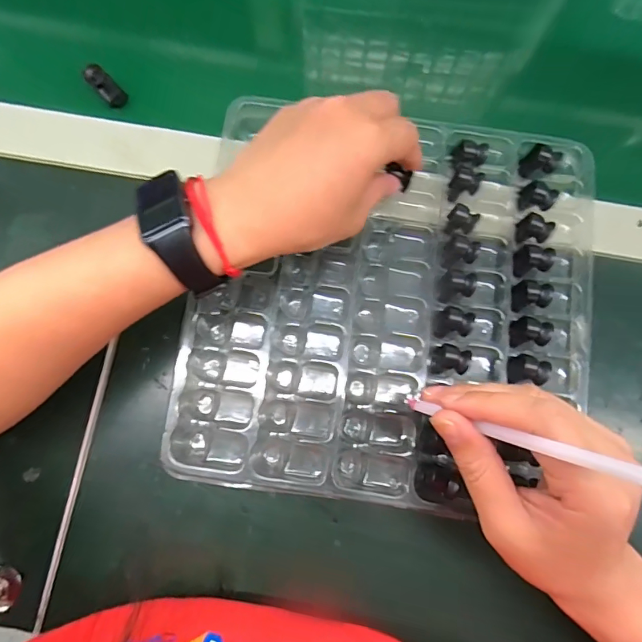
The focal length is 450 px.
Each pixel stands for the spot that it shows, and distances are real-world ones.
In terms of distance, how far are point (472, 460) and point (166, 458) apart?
0.171 metres

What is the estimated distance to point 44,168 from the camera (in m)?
0.408

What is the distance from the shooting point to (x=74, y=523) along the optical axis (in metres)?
0.286

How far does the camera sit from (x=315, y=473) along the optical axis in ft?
0.903

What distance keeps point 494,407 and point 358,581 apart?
16.8 centimetres

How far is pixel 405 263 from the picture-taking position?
30.2cm

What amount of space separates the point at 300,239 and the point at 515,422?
0.441 feet

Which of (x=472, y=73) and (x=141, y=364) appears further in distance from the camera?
(x=472, y=73)

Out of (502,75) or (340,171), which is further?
(502,75)

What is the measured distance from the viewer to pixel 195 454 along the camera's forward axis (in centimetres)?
29.0

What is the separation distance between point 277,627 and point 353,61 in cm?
53.5

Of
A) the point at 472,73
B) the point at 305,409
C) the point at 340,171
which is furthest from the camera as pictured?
the point at 472,73

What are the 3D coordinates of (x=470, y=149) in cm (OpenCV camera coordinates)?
(10.0, -11.5, 30.5)

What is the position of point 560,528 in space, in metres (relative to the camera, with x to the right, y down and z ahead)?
(0.100, 0.087, 0.190)

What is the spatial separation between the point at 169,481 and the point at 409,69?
49.2cm

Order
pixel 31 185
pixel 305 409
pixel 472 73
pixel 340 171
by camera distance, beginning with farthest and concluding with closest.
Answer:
pixel 472 73 → pixel 31 185 → pixel 305 409 → pixel 340 171

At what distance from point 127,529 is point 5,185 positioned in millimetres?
313

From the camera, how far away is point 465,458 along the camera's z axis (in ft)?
0.680

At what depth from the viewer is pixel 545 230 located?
296mm

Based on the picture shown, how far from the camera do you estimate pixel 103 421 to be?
0.299 m

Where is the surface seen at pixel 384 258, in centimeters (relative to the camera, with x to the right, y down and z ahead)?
(4.2, -4.2, 30.6)

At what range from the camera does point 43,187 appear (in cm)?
41.0
